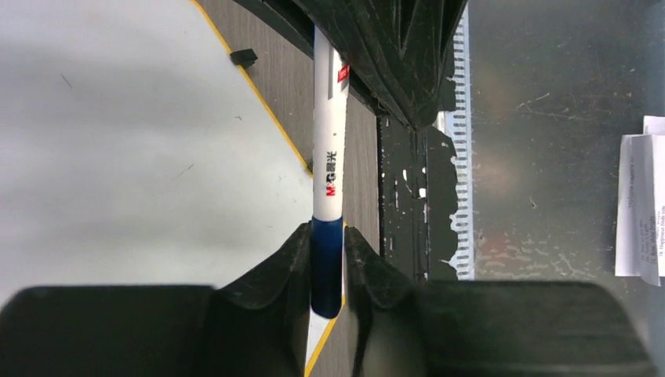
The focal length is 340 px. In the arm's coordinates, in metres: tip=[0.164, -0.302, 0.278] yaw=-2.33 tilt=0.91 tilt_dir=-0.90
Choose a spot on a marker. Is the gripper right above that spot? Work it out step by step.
Marker: at (331, 68)
Going straight down, the gripper lands at: (326, 231)
Error right in the picture ≈ -0.008 m
Error up in the picture ≈ 0.052 m
Picture right, in the arm's axes = (cos(yaw), sin(yaw)) = (cos(-2.33), sin(-2.33)) = (-0.688, -0.725)
Picture up, in the arm's axes = (-sin(yaw), cos(yaw)) = (0.725, -0.688)
Move = error right × picture right + error up × picture up = -0.008 × (-0.688, -0.725) + 0.052 × (0.725, -0.688) = (0.043, -0.030) m
Goal = tip + move = (0.164, -0.302) + (0.043, -0.030) = (0.207, -0.332) m
Distance to move = √(0.043² + (-0.030)²) = 0.052 m
Lined up (within 0.02 m)? 0.052 ≥ 0.02, so no
